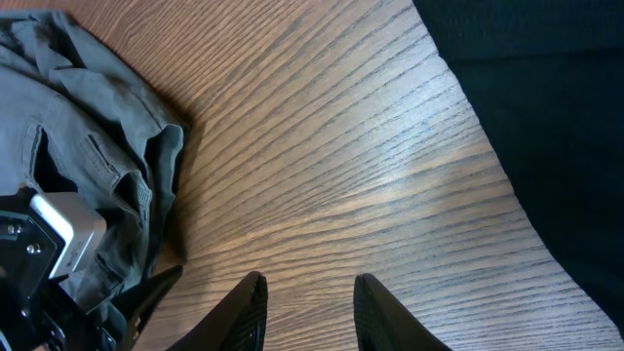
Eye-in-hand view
The gripper-frame move from the fingertips to the black garment at (x=531, y=52) is 0.095 m to the right, 0.063 m up and 0.073 m forward.
